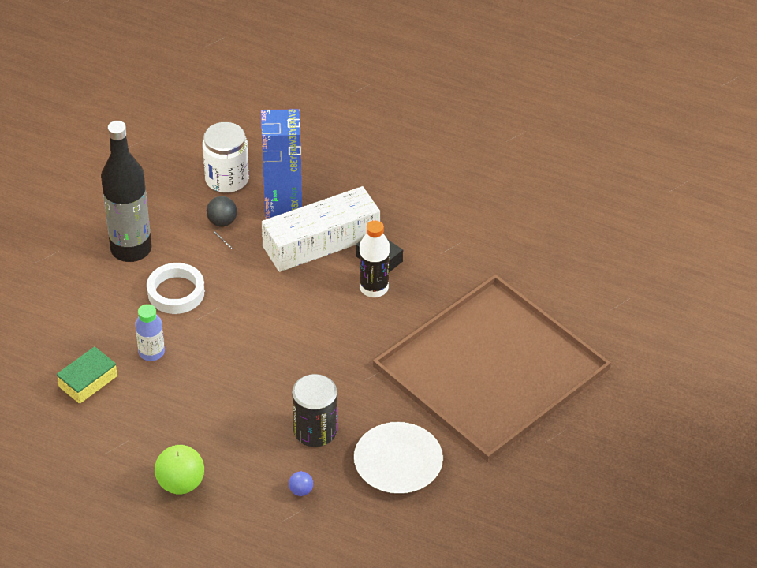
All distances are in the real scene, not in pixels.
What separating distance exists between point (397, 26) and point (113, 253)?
839 mm

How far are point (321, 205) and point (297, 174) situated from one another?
72 mm

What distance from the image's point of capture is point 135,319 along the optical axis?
3473mm

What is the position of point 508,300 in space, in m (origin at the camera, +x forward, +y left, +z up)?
(3.511, -0.233, -0.030)

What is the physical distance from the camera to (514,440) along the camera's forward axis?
3296mm

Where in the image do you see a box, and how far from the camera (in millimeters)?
[318, 229], 3536 millimeters

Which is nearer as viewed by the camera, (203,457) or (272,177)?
(203,457)

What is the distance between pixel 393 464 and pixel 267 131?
2.151 ft

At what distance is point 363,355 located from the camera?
3.42 metres

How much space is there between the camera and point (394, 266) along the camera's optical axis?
356.2 centimetres

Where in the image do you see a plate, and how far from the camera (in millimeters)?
[398, 457], 3269 millimeters

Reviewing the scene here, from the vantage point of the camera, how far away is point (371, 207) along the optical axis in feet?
11.73

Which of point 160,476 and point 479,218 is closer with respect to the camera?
point 160,476

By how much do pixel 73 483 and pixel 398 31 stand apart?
1.27 meters

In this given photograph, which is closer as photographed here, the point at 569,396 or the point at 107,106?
the point at 569,396

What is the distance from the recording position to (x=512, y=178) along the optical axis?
3.73 m

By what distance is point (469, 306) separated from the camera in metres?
3.50

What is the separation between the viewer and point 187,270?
11.561 feet

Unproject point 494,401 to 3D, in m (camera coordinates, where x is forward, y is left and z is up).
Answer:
(3.353, -0.198, -0.202)
